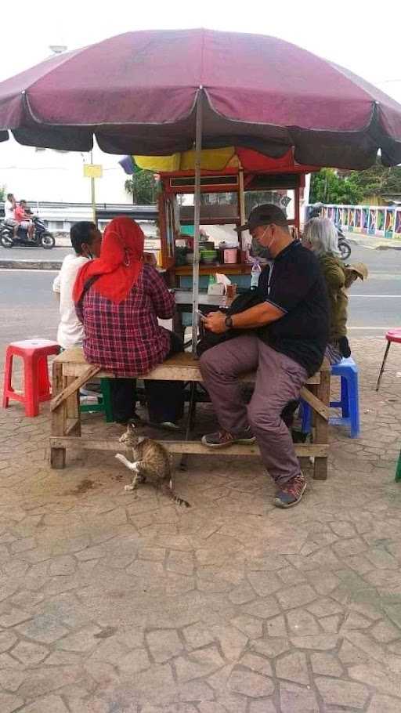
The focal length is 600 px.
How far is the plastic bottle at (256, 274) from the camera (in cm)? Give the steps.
Endpoints: (256, 260), (252, 288)
Actual size ≈ 24.1 cm
Size in pixels = √((256 − 252)² + (288 − 260)²) = 28 px
Distance = focal length × actual size ÷ size in pixels = 600 × 24.1 ÷ 28 = 516.4 cm
